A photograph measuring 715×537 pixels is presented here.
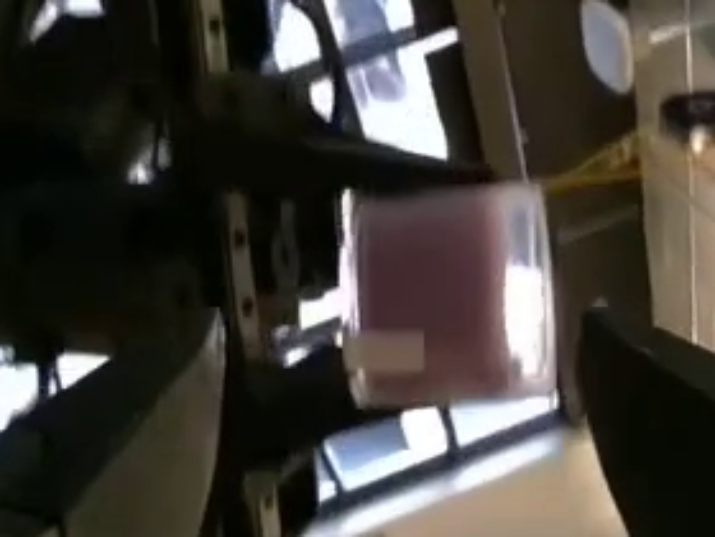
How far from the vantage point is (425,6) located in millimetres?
3762

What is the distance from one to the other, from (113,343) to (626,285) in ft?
16.21

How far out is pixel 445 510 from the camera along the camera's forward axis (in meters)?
5.43

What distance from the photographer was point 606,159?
14.260 ft

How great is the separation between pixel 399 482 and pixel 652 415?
5583mm

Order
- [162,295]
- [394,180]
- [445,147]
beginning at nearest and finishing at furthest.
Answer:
[394,180] → [162,295] → [445,147]

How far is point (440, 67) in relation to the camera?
392.5cm

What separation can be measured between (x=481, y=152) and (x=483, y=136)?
0.08 metres

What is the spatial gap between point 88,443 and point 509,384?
114mm

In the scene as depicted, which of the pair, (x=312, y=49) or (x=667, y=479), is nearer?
(x=667, y=479)

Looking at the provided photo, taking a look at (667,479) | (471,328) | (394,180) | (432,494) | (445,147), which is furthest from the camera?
(432,494)

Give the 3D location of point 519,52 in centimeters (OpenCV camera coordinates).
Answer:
(78.3, -104.6, 393.9)

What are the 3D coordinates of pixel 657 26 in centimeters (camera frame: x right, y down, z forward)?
(86.4, -69.7, 234.5)

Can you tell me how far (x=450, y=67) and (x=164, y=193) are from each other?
3857 mm

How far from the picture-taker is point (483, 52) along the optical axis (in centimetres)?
388.4

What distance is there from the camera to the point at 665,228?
4494 millimetres

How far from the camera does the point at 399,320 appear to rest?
6.72 inches

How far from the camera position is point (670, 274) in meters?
4.65

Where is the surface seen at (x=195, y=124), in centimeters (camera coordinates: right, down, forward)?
(-4.1, -3.6, 20.5)

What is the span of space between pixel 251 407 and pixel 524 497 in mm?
5538

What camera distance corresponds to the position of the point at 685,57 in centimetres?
363.0

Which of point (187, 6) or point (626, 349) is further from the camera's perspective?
point (187, 6)

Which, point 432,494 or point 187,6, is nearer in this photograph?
point 187,6
